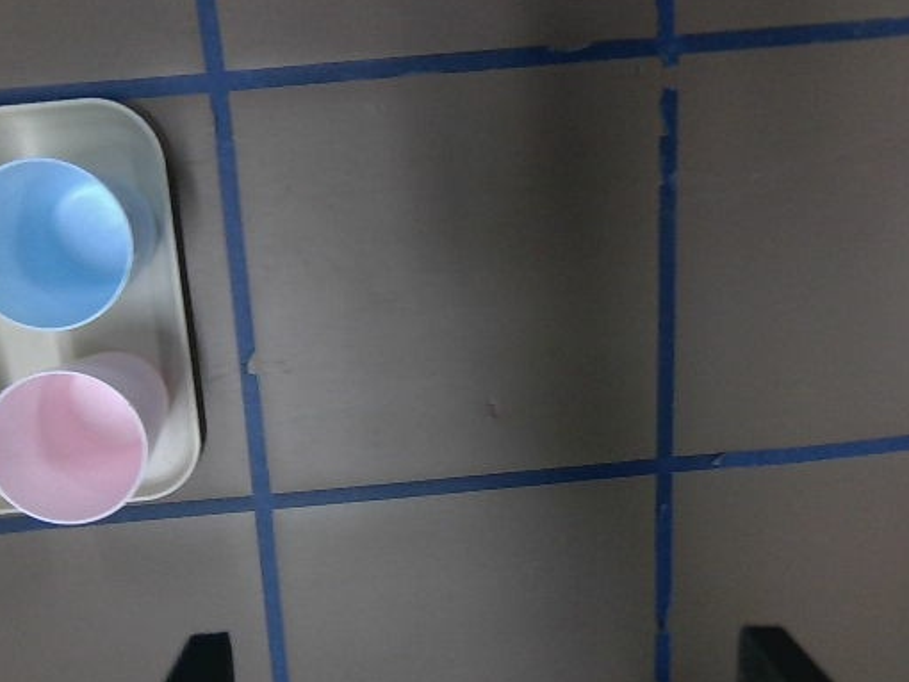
Prompt: Need depth of the tray @ x=182, y=330 from the camera. Use centimeters.
Response: 45.5

Prompt: how far left right up down to get on the tray @ x=182, y=330
Use centimeters. Count right and down as positive.
Response: (-14.3, -3.5)

